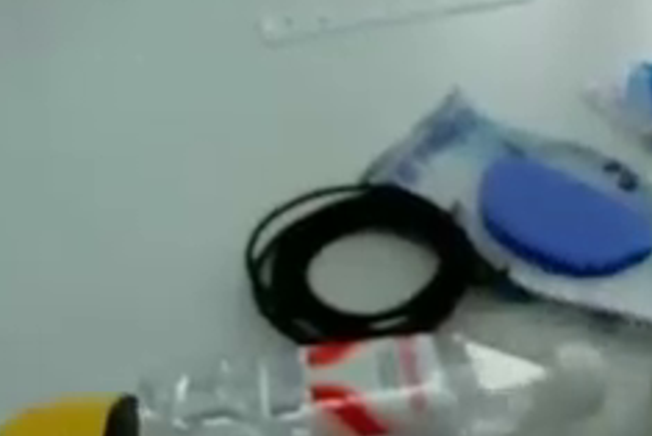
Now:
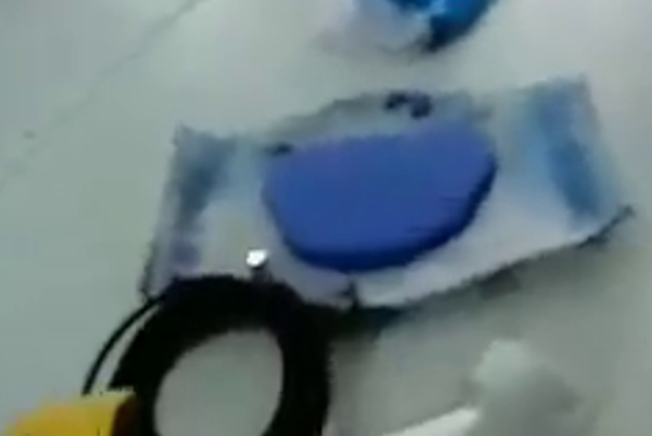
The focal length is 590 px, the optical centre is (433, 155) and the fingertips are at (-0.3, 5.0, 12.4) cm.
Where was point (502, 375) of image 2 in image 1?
[576, 362]
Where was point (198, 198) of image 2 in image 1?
[438, 143]
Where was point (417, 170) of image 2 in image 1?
[596, 220]
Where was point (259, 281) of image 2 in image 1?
[449, 219]
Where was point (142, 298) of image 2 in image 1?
[359, 180]
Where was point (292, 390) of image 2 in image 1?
[428, 295]
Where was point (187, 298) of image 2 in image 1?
[388, 200]
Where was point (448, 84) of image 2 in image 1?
out of view
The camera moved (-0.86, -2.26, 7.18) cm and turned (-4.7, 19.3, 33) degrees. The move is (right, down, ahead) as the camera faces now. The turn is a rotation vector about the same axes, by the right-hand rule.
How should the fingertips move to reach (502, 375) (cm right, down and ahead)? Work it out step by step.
Match in image 1: (576, 362)
Lens distortion: large, but it has little effect on this depth
Corrected for the turn = (576, 362) rotated by (4.7, -19.3, -33) degrees = (454, 253)
Parallax in y = 253 - 375 = -122 px
Pixels from centre = 253 - 155 = 98 px
Depth = (focal length * move down - pixels from centre * move ahead) / parallax = (590 * (-2.26) - 98 * 7.18) / (-122) = (-1333.4 - 703.64) / (-122) = -2037.04 / (-122) = 16.7 cm
Right of the camera ≈ 2.1 cm
Down from the camera ≈ 6.5 cm
Offset = (right, down, depth) - fingertips = (2.1, 6.5, 16.7) - (-0.3, 5.0, 12.4) = (2.4, 1.5, 4.3) cm
Between the fingers? no
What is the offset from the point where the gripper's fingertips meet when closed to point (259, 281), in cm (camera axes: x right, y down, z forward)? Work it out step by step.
Match in image 1: (449, 219)
Lens distortion: too large to triangulate
Estimated depth ≈ 22.3 cm
Right of the camera ≈ -6.9 cm
Down from the camera ≈ 5.0 cm
Offset = (right, down, depth) - fingertips = (-6.9, 5.0, 22.3) - (-0.3, 5.0, 12.4) = (-6.6, 0.0, 9.9) cm
Between the fingers? no
